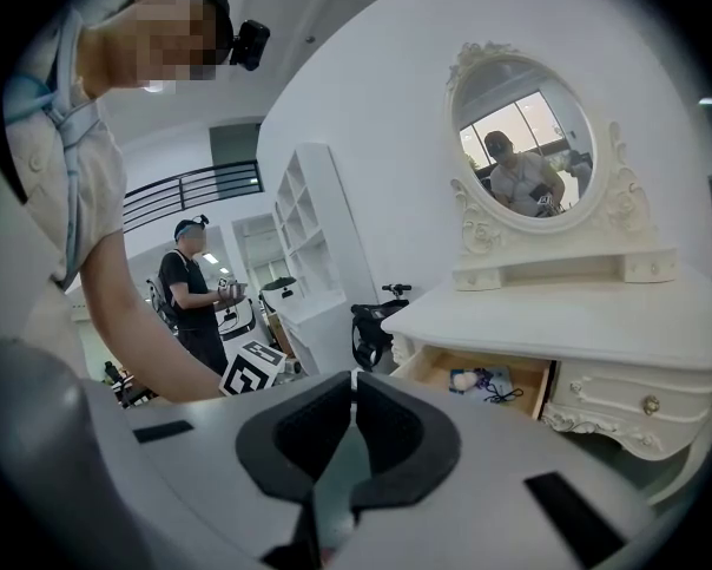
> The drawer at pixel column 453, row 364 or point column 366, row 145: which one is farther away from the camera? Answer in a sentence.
I'd go with point column 366, row 145.
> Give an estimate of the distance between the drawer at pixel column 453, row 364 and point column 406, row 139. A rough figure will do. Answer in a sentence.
It's about 93 centimetres.
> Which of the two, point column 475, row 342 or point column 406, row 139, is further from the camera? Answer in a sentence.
Point column 406, row 139 is further.
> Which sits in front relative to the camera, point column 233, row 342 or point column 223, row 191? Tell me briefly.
Closer: point column 233, row 342
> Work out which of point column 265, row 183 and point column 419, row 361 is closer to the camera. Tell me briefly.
Going with point column 419, row 361.
